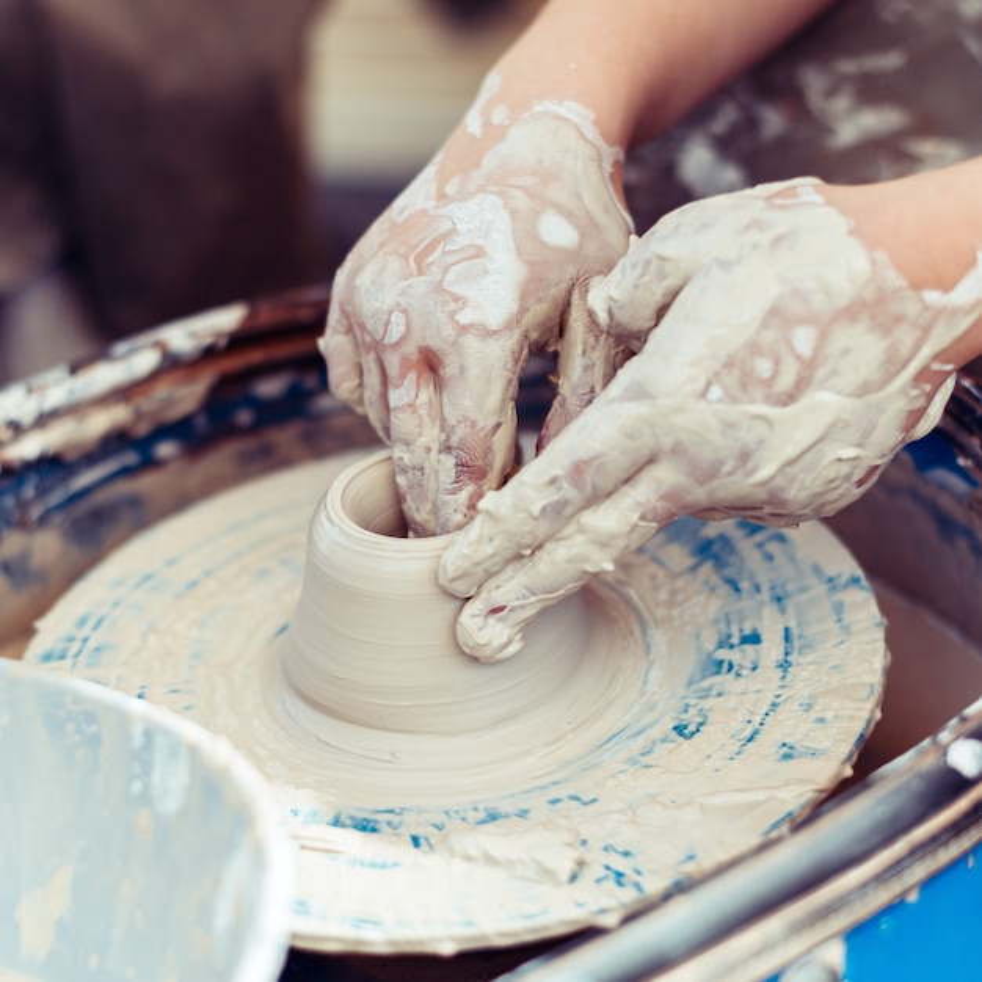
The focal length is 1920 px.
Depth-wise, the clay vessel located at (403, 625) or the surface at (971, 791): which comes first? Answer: the surface at (971, 791)
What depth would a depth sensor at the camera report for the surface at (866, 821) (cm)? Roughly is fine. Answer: approximately 53 centimeters
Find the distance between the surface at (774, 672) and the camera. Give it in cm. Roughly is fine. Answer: approximately 68 centimeters
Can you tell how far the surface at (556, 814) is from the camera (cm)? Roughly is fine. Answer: approximately 62 centimeters
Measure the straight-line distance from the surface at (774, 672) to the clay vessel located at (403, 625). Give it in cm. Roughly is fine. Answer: approximately 13 centimeters
